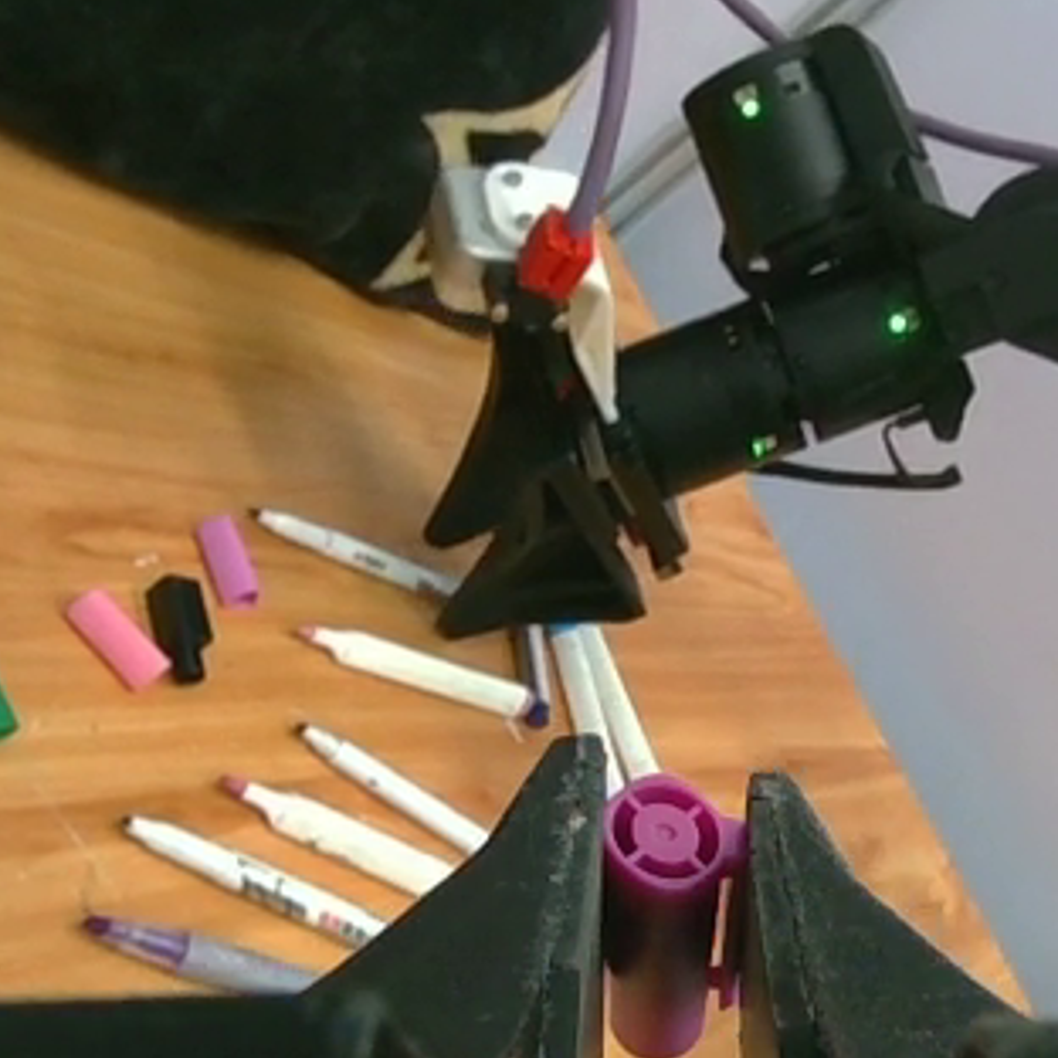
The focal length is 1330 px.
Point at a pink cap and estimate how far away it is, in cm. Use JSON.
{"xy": [116, 639], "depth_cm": 37.4}
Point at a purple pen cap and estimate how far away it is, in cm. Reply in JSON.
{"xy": [666, 917], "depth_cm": 12.4}
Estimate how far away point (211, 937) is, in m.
0.343
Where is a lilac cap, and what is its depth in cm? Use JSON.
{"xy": [225, 557], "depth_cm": 43.0}
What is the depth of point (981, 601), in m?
0.880
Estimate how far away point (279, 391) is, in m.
0.519
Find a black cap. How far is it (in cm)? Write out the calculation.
Location: (181, 625)
Edge pixels: (166, 578), (196, 682)
Span in the image = √((196 - 166)² + (682 - 578)²) = 108 px
Actual span ≈ 3.4 cm
Depth = focal length · actual span / span in the image = 1330 · 3.4 / 108 = 41.9 cm
